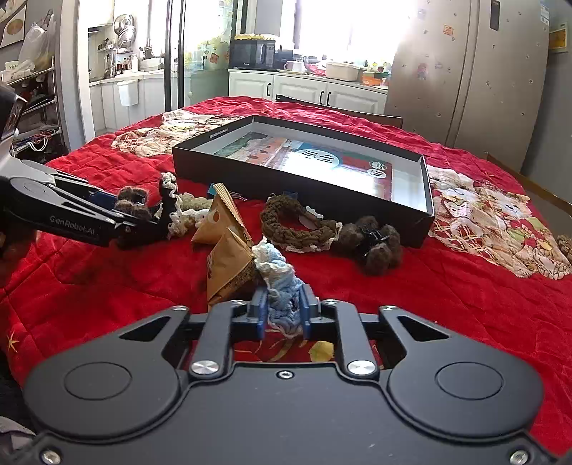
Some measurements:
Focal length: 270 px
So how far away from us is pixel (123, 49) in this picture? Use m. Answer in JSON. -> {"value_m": 2.69}
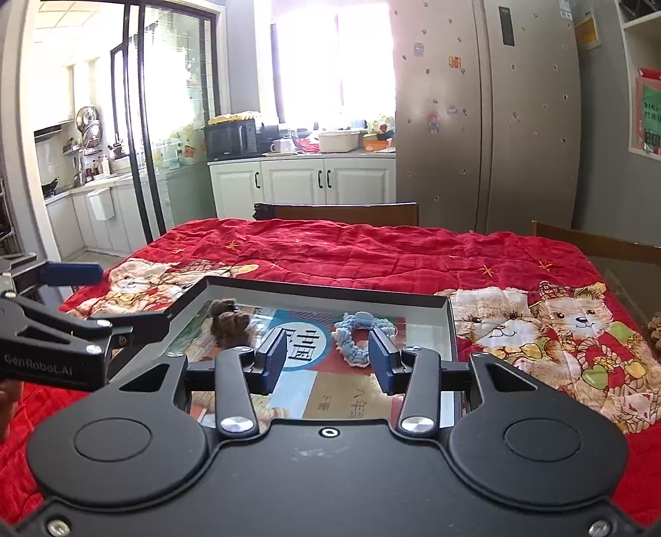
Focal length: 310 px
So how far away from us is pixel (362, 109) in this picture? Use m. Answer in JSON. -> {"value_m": 2.04}
